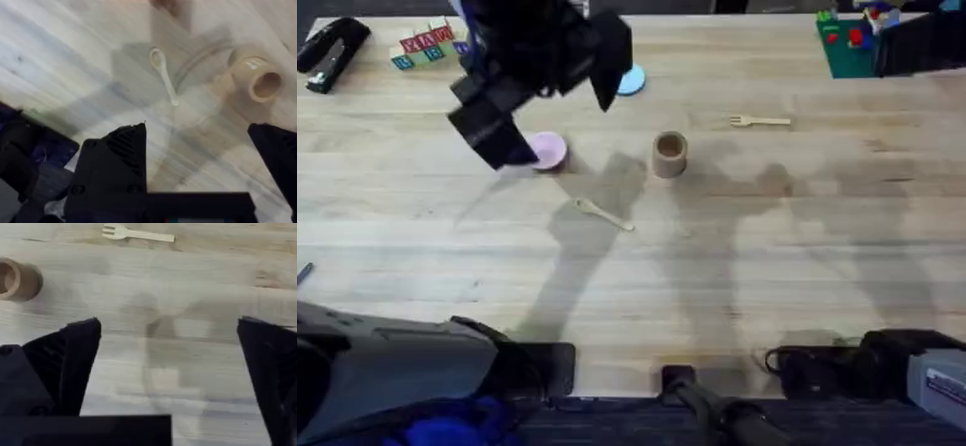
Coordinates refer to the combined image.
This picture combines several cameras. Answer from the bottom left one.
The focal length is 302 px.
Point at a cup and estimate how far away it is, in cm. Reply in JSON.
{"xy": [10, 278], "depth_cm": 44.3}
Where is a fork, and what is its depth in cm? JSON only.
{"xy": [138, 235], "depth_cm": 47.1}
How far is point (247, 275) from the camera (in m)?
0.48
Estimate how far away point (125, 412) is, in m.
0.46
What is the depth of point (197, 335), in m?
0.47
